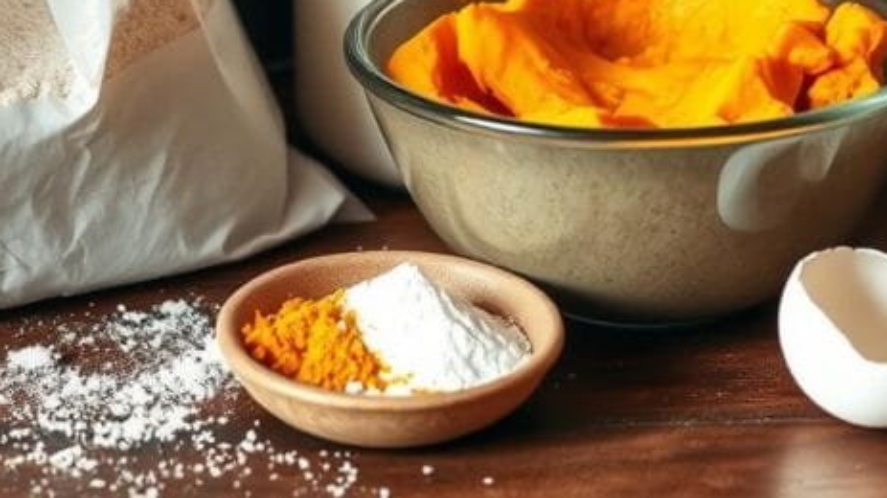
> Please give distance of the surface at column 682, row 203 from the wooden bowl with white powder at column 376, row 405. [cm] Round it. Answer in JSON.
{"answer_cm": 10}
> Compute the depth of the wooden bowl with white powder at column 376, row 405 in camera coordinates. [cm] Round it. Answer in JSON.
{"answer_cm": 90}
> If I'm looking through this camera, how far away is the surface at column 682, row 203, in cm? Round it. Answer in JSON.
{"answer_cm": 93}
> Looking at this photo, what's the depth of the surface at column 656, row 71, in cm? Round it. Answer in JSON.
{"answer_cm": 98}
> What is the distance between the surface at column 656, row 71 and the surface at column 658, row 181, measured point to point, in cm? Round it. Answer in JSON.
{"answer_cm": 6}
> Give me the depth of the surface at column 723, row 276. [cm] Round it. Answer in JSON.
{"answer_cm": 95}
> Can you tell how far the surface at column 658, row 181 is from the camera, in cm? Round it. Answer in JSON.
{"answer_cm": 92}
